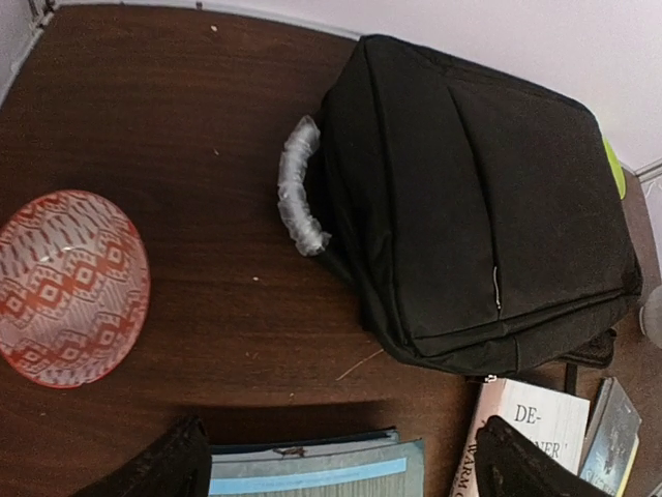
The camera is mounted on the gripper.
Where along the depth axis is the point at (380, 409), counting from the camera? Use cm. Answer in a sentence.
=> The point at (380, 409) lies at roughly 26.5 cm from the camera.
The point at (349, 349) is how far from the point at (512, 333)? Use cm. Answer in a sentence.
=> Between the point at (512, 333) and the point at (349, 349), the distance is 14.4 cm.
From the camera's point of view, which is nearer: the point at (292, 449) or the point at (486, 203)? Answer in a sentence.
=> In the comparison between the point at (292, 449) and the point at (486, 203), the closer to the camera is the point at (292, 449).
how far away is the point at (262, 377) from the camera in this shot
Use cm. Answer in a sentence.
=> The point at (262, 377) sits 24.0 cm from the camera.
Distance of the point at (67, 48) from the lens? Use cm. Answer in a sentence.
=> The camera sees the point at (67, 48) at a depth of 23.5 cm.
How far off is the point at (262, 377) from the point at (380, 409)? Use cm. Answer in a sentence.
=> distance from the point at (380, 409) to the point at (262, 377) is roughly 10.0 cm
Let me know the depth of the point at (349, 349). Use cm. Answer in a sentence.
=> The depth at the point at (349, 349) is 26.8 cm.
